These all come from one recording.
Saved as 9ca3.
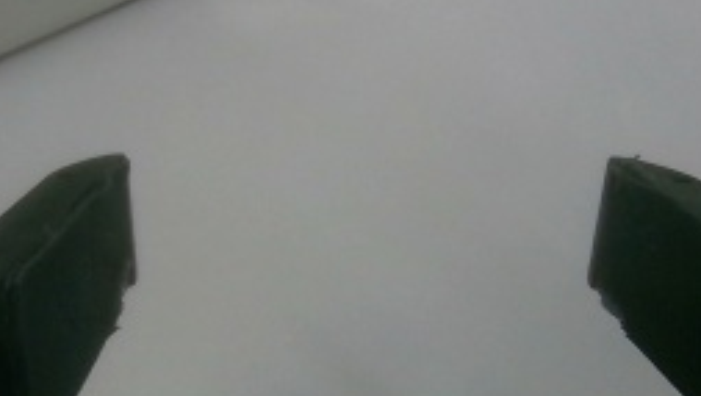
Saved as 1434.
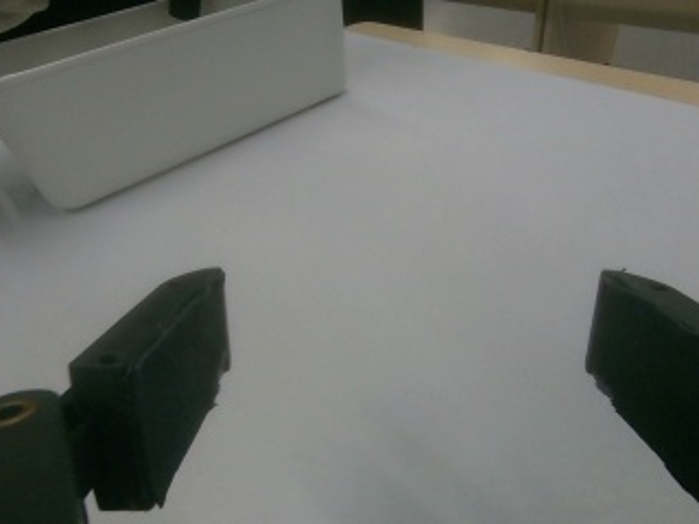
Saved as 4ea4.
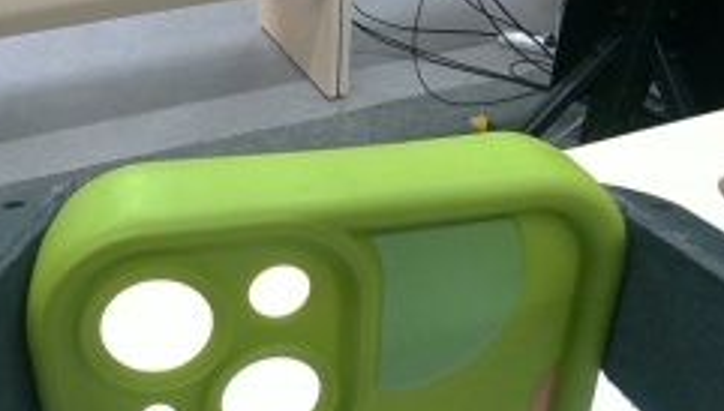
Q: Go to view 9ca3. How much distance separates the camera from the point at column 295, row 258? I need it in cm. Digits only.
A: 22.3
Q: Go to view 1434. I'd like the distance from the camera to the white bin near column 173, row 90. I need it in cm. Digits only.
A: 33.9
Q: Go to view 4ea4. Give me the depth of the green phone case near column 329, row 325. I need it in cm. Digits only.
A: 8.8
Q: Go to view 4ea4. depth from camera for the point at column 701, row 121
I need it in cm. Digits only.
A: 49.2
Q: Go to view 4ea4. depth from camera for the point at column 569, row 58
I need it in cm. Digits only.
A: 145.3
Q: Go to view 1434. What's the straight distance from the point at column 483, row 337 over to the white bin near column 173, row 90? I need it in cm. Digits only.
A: 27.2
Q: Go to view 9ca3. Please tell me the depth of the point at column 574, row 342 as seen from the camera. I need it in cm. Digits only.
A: 19.6
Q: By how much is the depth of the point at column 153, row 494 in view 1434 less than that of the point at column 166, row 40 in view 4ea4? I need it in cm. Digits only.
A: 202.1
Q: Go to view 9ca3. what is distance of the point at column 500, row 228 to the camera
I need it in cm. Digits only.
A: 22.9
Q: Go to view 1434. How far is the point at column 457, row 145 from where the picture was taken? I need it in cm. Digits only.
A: 34.7
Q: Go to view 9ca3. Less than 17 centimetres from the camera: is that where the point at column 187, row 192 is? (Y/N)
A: N
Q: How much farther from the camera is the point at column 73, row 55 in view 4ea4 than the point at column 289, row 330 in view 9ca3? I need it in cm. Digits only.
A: 178.1
